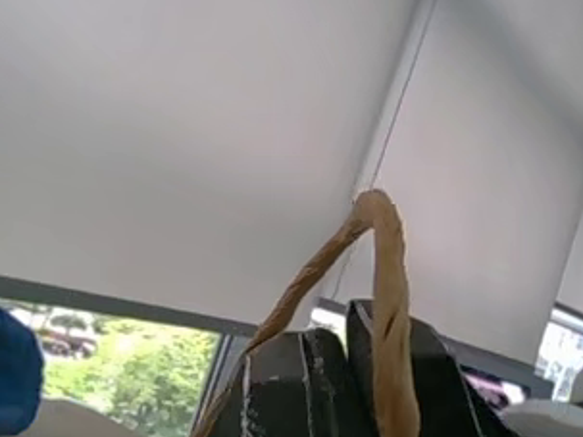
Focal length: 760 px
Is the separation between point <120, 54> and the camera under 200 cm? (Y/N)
Y

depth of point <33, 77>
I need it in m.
The z-distance from the camera to point <33, 77> is 0.895 m.

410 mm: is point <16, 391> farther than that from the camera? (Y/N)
Y

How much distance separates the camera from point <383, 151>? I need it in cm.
The estimated depth of point <383, 151> from the camera is 143.2 cm.

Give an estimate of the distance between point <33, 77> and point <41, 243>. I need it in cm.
The distance of point <33, 77> from point <41, 243> is about 20.2 cm.

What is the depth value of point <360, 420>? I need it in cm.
From the lens, point <360, 420> is about 6.9 cm away.

